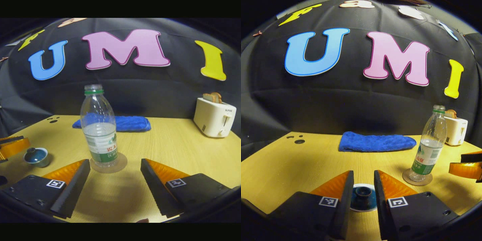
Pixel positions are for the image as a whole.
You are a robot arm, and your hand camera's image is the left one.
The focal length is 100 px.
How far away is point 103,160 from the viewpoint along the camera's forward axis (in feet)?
0.651

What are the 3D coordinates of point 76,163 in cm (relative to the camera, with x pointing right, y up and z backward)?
(-6.1, -6.7, -11.9)

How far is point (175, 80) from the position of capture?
40.0 centimetres

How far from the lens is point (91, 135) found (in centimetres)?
17.2

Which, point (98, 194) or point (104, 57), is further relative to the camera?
point (104, 57)

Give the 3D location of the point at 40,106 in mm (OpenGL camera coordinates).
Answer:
(-546, 127, -527)

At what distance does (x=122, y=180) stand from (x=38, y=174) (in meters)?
0.223

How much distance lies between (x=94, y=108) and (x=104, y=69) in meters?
0.373

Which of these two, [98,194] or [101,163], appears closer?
[98,194]

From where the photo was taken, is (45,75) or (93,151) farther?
(45,75)

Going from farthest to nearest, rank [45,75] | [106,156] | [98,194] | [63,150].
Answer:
[45,75], [63,150], [106,156], [98,194]

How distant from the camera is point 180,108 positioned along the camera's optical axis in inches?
19.42

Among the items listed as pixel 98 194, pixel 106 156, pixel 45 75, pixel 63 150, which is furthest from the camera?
pixel 45 75

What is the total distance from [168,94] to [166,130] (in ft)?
0.714

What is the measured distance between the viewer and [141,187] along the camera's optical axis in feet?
0.515

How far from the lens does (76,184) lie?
73 millimetres

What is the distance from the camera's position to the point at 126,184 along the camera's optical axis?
0.167 meters

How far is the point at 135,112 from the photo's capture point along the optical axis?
22.12 inches

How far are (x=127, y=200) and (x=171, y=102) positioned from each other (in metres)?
0.526

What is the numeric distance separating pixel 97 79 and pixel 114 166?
17.84 inches

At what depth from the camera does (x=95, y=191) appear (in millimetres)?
144

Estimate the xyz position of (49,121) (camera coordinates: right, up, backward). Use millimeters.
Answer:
(-471, 7, -554)

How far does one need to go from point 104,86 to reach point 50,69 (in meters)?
0.392
